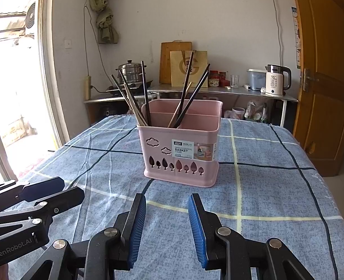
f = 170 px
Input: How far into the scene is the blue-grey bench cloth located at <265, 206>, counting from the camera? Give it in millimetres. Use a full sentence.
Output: The estimated depth of the blue-grey bench cloth located at <265, 206> from the camera is 241 millimetres.
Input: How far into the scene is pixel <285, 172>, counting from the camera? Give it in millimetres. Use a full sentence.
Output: The estimated depth of pixel <285, 172> from the camera is 317 millimetres.
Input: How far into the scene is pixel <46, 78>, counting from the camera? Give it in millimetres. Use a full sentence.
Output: The estimated depth of pixel <46, 78> from the camera is 1096 millimetres.
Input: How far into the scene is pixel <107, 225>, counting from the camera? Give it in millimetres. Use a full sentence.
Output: The estimated depth of pixel <107, 225> from the camera is 229 millimetres.
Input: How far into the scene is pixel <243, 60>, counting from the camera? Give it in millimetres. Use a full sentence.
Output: The estimated depth of pixel <243, 60> from the camera is 1416 millimetres.
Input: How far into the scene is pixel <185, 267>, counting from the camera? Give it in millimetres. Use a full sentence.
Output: The estimated depth of pixel <185, 267> from the camera is 167 millimetres.
